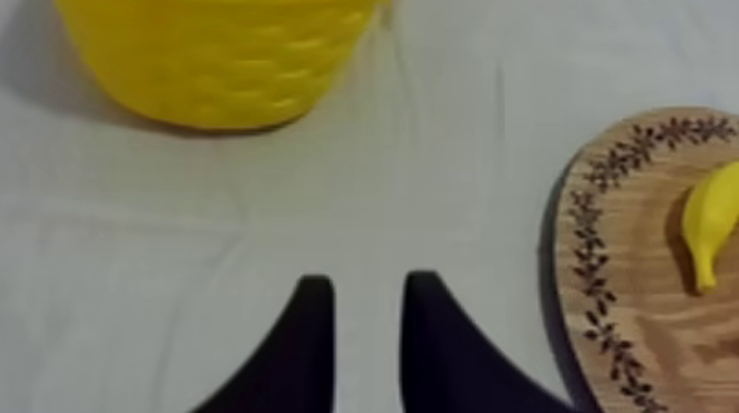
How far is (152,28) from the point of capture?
317 mm

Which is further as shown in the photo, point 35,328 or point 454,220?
point 454,220

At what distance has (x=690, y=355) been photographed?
36.0 cm

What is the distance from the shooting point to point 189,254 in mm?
357

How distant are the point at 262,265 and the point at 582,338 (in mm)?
169

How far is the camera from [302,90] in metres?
0.383

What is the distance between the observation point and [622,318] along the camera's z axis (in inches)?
14.35

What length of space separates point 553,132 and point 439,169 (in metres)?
0.092

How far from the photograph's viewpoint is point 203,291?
1.129ft

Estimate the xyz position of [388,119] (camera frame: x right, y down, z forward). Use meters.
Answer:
(0.012, -0.054, 0.443)

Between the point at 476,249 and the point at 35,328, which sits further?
the point at 476,249

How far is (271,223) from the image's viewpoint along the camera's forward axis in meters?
0.377

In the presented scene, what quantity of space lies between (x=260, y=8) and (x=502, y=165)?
0.621 ft

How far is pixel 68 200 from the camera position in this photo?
364mm

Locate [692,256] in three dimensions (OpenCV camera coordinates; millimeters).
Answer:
(199, 33, 405)

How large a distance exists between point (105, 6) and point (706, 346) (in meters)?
0.368

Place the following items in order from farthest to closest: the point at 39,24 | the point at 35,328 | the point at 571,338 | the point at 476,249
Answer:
the point at 39,24 → the point at 476,249 → the point at 571,338 → the point at 35,328

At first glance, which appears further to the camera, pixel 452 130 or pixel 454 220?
pixel 452 130

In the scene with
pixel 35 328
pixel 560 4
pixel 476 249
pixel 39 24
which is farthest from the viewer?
pixel 560 4

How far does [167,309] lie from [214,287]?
0.027 m

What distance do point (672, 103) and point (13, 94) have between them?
1.534 ft

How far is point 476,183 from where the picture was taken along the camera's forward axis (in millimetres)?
420

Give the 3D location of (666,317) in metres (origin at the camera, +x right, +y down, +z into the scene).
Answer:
(0.169, 0.064, 0.374)
